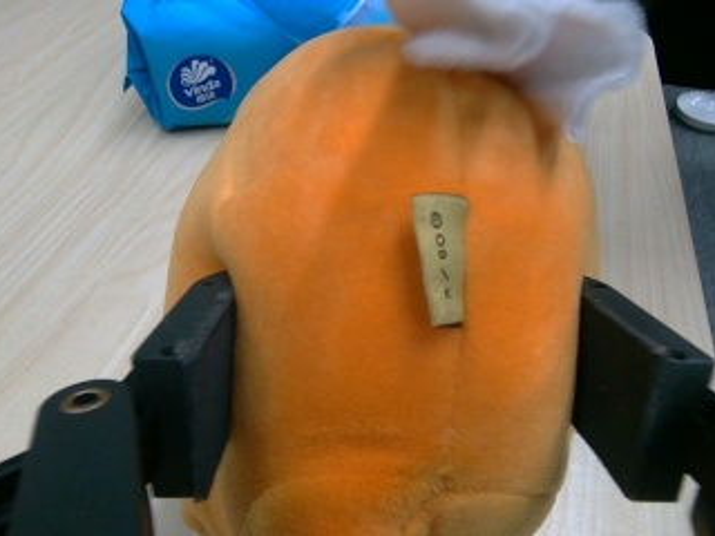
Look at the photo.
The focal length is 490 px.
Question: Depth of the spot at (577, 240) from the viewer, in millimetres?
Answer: 83 mm

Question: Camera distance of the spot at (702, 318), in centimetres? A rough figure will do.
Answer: 20 cm

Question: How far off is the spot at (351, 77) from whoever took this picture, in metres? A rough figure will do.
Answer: 0.08 m

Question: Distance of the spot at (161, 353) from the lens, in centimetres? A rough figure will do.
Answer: 7 cm

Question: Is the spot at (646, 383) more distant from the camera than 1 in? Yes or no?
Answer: yes

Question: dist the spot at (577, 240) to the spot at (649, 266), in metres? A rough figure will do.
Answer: 0.17 m

